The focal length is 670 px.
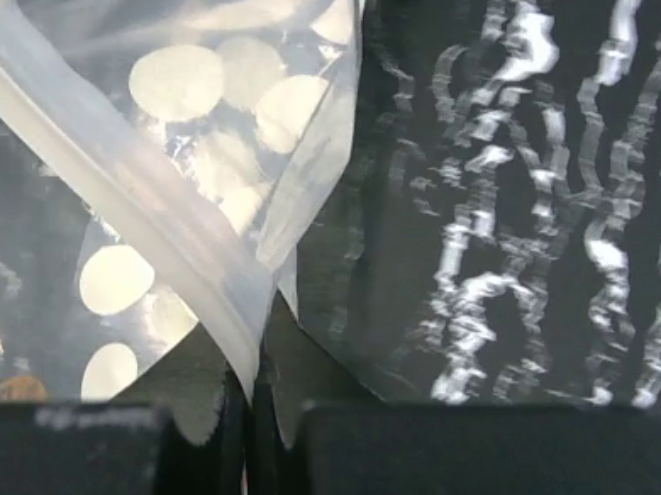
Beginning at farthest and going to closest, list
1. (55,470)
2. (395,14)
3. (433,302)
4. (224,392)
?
(433,302), (395,14), (224,392), (55,470)

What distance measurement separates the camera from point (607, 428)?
0.035 m

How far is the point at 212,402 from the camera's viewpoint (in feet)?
0.261

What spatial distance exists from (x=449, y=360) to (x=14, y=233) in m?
0.260

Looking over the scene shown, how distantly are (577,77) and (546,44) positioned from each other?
27 millimetres

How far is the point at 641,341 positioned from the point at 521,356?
0.277 ft

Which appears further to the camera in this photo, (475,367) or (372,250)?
(475,367)

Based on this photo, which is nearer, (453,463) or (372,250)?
(453,463)

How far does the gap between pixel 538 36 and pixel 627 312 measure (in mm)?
188

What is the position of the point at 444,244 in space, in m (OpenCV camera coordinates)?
(0.064, -0.002, 0.388)

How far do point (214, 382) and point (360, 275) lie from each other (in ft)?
0.967

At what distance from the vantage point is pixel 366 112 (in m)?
0.349

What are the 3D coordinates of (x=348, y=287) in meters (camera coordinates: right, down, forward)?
(0.009, 0.022, 0.381)

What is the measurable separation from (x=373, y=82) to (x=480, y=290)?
142mm

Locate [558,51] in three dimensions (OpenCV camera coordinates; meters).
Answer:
(0.123, -0.106, 0.368)

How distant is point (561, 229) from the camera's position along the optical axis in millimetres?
407

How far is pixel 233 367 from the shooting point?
9.3 cm

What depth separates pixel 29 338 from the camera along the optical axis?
0.328m

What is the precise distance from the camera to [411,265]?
0.387 metres

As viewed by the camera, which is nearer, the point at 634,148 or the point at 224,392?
the point at 224,392

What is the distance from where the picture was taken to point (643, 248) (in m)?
0.427

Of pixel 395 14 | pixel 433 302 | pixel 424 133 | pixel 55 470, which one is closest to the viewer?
pixel 55 470

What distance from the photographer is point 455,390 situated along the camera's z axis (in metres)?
0.425
